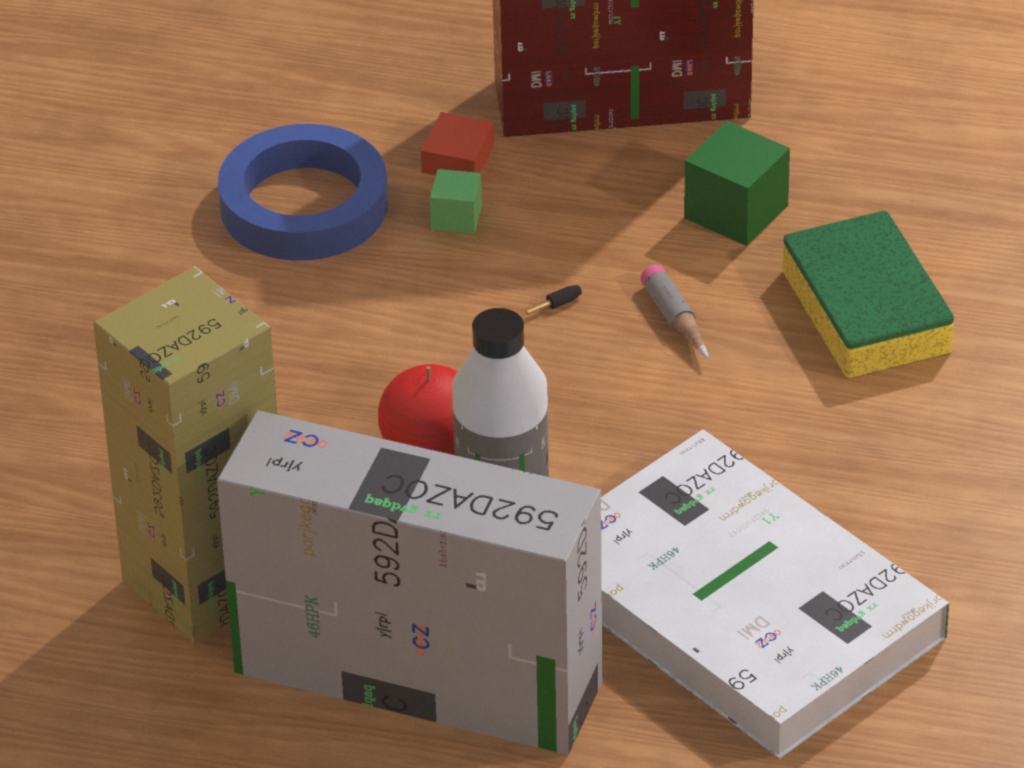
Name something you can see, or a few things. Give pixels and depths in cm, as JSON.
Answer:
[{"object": "marker", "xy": [672, 305], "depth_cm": 273.0}, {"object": "block", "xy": [457, 144], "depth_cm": 284.5}]

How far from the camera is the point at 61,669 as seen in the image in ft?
8.300

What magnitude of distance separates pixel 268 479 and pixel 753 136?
524mm

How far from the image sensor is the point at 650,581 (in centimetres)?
253.2

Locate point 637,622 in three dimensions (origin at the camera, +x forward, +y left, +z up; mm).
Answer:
(2518, -73, -138)

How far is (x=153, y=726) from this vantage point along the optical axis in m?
2.495

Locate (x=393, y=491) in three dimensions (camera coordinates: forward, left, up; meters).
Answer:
(2.409, 0.066, -0.060)

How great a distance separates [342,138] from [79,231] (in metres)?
0.182

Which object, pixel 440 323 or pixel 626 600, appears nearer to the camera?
pixel 626 600

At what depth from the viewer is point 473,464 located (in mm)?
2423

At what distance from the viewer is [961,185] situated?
2.834 meters

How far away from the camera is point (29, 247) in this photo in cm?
280.6

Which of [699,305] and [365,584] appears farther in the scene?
[699,305]

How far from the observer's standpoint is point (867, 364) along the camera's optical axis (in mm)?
2695

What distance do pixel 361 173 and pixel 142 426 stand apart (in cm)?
41.1

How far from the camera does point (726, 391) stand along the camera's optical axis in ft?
8.837

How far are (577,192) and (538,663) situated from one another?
495 millimetres

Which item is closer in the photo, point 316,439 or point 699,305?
point 316,439
